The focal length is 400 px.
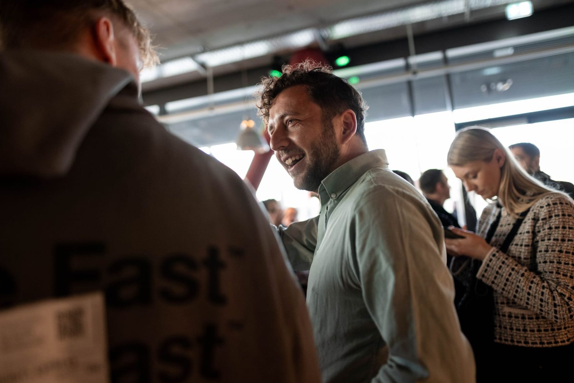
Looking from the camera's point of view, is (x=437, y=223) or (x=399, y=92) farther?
(x=399, y=92)

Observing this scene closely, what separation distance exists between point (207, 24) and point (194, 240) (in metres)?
5.50

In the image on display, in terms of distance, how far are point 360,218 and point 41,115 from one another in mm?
777

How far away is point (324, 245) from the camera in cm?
123

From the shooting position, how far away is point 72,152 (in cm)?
40

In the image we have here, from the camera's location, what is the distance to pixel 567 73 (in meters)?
5.77

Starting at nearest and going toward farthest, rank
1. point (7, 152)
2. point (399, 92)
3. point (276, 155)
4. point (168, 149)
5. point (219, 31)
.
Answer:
point (7, 152) → point (168, 149) → point (276, 155) → point (219, 31) → point (399, 92)

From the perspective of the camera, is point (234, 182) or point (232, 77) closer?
point (234, 182)

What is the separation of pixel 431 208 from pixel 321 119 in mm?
543

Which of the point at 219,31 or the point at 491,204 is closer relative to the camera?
the point at 491,204

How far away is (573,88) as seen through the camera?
572 centimetres

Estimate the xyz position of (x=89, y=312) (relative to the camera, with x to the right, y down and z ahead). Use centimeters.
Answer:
(-21, 13, 42)

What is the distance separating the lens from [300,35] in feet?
17.1

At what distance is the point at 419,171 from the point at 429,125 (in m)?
0.76

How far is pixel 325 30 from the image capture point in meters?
5.19

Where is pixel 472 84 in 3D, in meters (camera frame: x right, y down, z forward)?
(2.86, -1.65, 6.20)

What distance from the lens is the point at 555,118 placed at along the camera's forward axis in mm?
5415

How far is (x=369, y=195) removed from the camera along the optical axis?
1047mm

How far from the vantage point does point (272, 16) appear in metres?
5.30

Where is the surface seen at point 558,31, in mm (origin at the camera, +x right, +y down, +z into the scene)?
(3821, -2255, 5673)

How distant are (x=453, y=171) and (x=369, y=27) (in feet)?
11.6

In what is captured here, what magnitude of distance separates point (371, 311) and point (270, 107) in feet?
3.06

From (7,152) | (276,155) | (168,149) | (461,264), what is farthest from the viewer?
(461,264)
